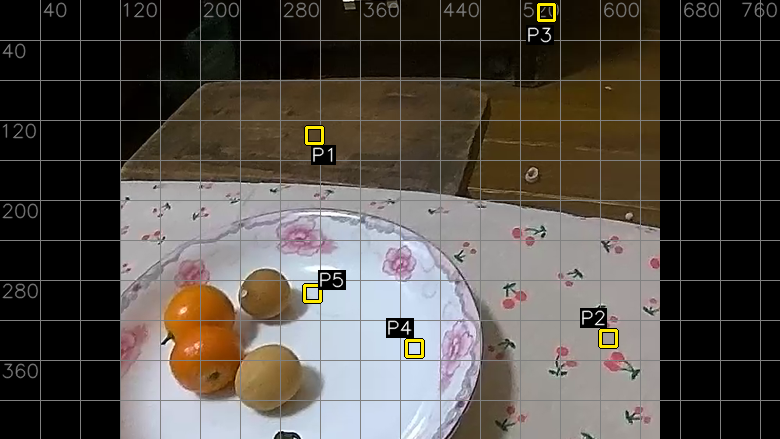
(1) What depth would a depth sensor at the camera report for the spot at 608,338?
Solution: about 27 centimetres
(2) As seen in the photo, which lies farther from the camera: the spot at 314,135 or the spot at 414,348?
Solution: the spot at 314,135
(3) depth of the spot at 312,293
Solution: about 30 centimetres
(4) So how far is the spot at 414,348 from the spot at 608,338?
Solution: about 10 centimetres
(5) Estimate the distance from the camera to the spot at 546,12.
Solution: about 125 centimetres
